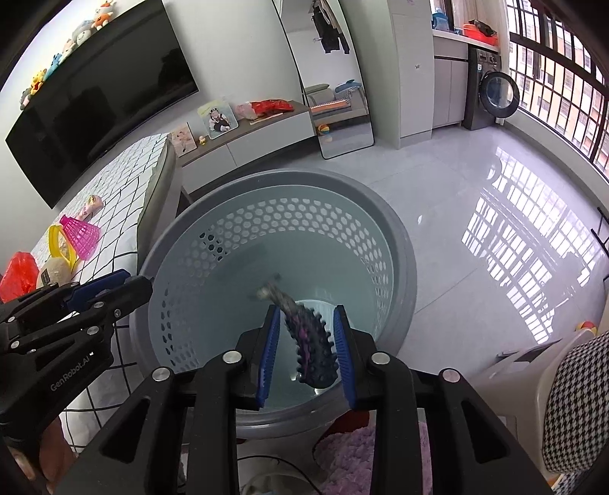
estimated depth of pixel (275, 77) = 1.14 m.
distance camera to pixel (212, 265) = 0.30 m.
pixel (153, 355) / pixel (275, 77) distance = 1.57 m.
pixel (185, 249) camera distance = 0.26 m.
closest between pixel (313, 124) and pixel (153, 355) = Pixel (153, 355).
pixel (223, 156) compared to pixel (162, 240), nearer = Pixel (162, 240).
